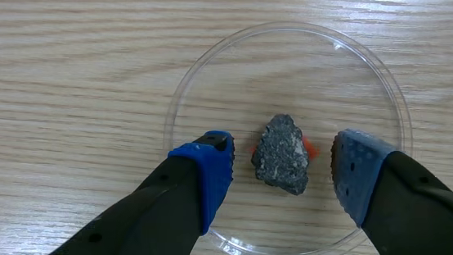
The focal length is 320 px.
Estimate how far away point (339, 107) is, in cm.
12.6
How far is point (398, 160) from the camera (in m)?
0.102
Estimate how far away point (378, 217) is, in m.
0.108
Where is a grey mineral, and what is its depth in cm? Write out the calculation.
Position in the image: (282, 155)
Opposite edges: (272, 185), (295, 125)
Size in the image = √((295 - 272)² + (185 - 125)²) = 64 px
Physical size ≈ 2.2 cm
Depth = focal length · physical size / size in the image = 320 · 2.2 / 64 = 11.0 cm
